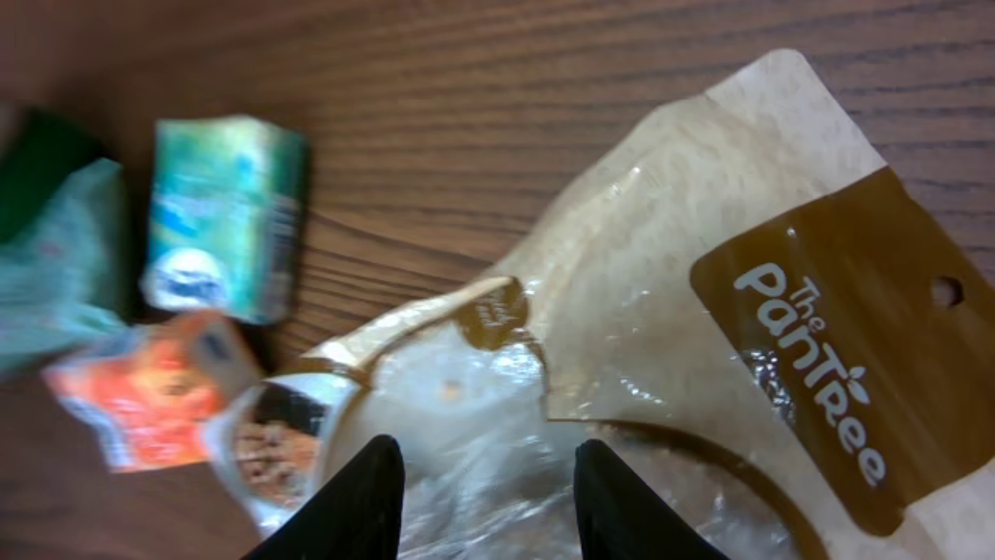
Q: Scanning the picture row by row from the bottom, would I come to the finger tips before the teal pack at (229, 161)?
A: Yes.
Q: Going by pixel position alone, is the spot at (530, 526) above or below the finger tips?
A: Below.
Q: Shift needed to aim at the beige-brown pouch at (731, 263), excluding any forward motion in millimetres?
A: 58 millimeters to the right / 24 millimeters up.
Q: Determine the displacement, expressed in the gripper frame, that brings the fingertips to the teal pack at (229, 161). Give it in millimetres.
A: 98 millimeters to the left / 33 millimeters up / 114 millimeters forward.
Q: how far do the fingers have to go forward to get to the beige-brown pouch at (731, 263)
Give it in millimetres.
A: 41 millimeters.
